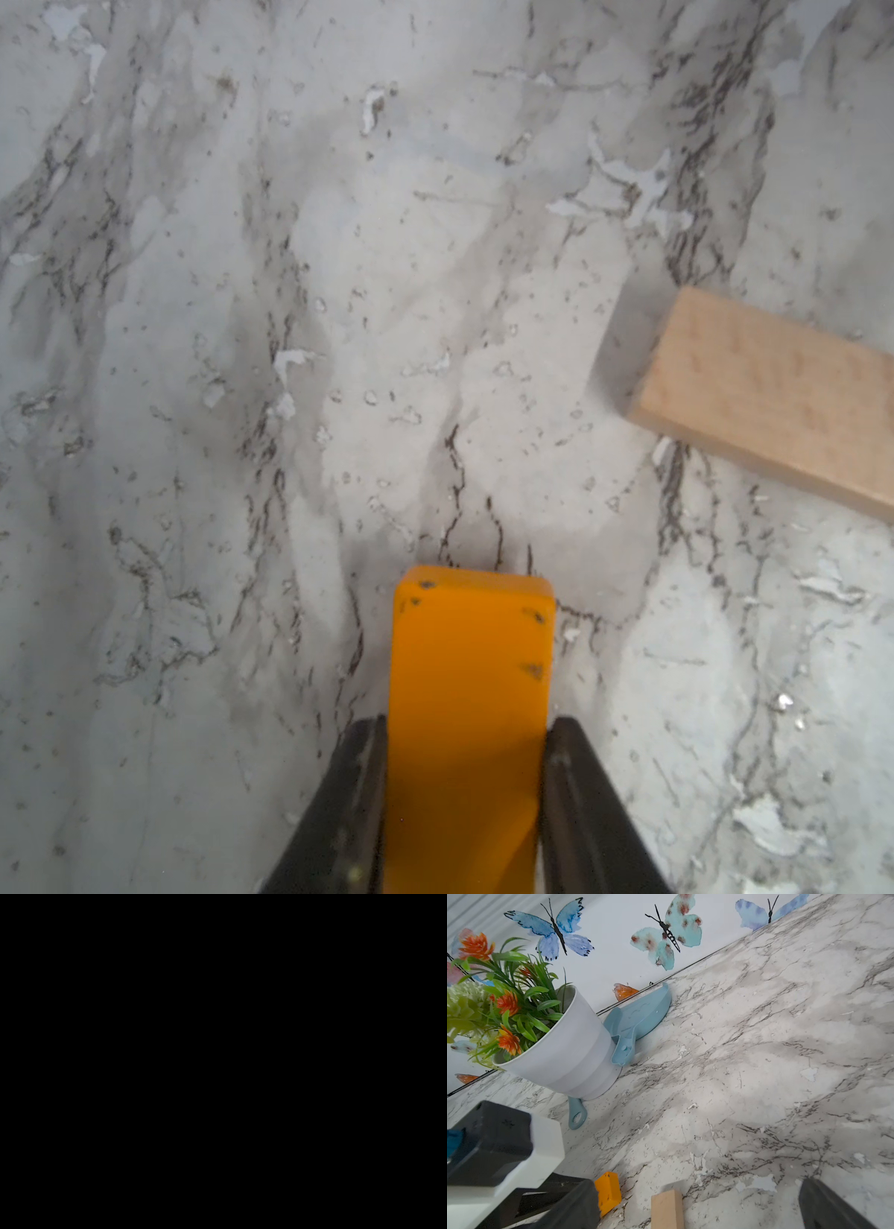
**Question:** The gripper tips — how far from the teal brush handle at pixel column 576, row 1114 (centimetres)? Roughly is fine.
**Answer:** 29 cm

